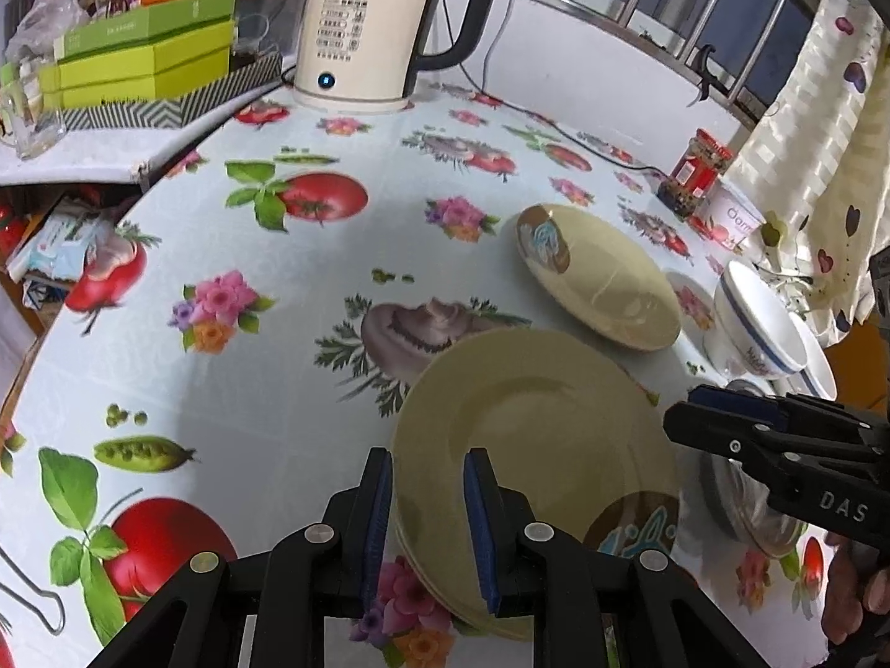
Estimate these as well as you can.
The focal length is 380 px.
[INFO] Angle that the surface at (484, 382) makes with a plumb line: 70 deg
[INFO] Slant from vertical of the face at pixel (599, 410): 74 deg
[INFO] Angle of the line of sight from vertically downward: 40 deg
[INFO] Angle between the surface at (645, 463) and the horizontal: 27 deg
